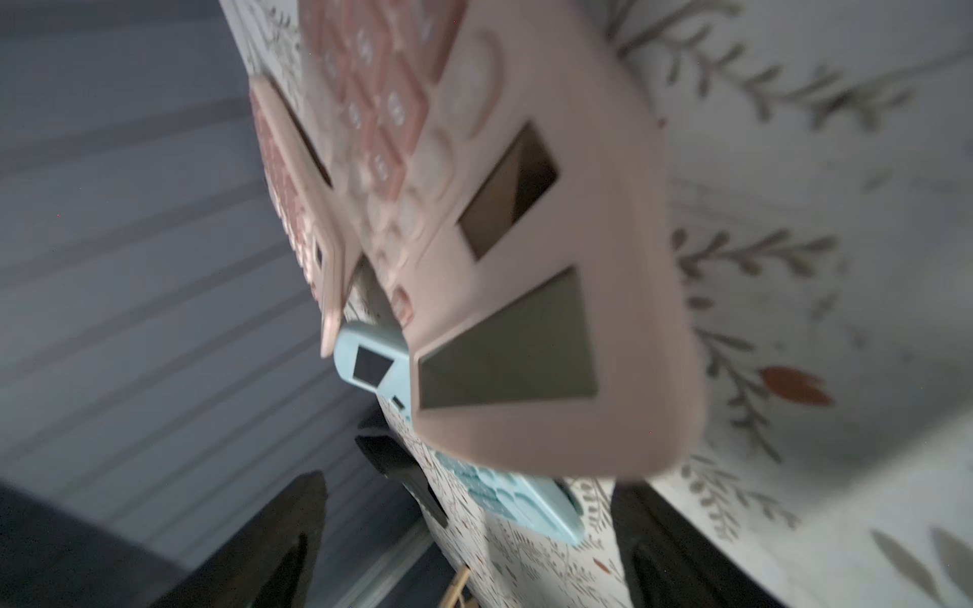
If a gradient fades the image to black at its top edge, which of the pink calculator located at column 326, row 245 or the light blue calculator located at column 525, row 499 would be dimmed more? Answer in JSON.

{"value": "the pink calculator"}

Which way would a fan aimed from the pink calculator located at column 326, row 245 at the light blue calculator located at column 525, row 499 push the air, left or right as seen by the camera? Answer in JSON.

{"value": "right"}

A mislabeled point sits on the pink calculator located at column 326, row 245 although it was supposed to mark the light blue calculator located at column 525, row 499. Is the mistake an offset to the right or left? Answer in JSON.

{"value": "left"}

